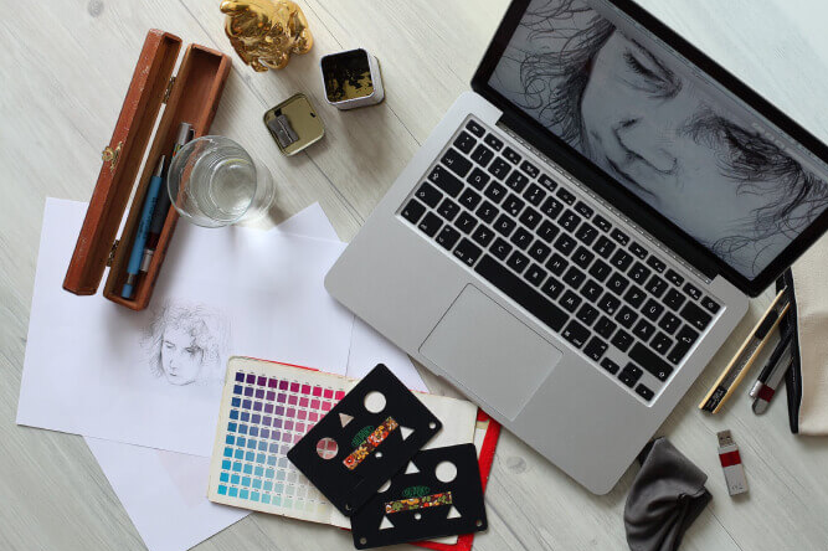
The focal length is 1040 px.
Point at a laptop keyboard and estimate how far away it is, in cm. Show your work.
Pixel: (560, 259)
Opposite edges: (433, 165), (684, 354)
Size in the image = √((684 - 433)² + (354 - 165)²) = 314 px
Physical size ≈ 26.6 cm
Distance from the camera = focal length · physical size / size in the image = 1040 · 26.6 / 314 = 88.1 cm
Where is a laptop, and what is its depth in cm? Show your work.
Pixel: (590, 222)
Opposite edges: (463, 390), (709, 58)
Size in the image = √((709 - 463)² + (390 - 58)²) = 413 px
Physical size ≈ 34.7 cm
Distance from the camera = focal length · physical size / size in the image = 1040 · 34.7 / 413 = 87.4 cm
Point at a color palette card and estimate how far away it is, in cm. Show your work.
Pixel: (279, 426)
Opposite edges: (215, 448), (476, 408)
Size in the image = √((476 - 215)² + (448 - 408)²) = 264 px
Physical size ≈ 23.7 cm
Distance from the camera = focal length · physical size / size in the image = 1040 · 23.7 / 264 = 93.4 cm
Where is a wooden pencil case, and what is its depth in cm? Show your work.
Pixel: (129, 158)
Opposite edges: (94, 292), (189, 46)
Size in the image = √((189 - 94)² + (292 - 46)²) = 264 px
Physical size ≈ 22.9 cm
Distance from the camera = focal length · physical size / size in the image = 1040 · 22.9 / 264 = 90.2 cm
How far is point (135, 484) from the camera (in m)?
0.943
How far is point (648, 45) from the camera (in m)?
0.759
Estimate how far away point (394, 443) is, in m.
0.935
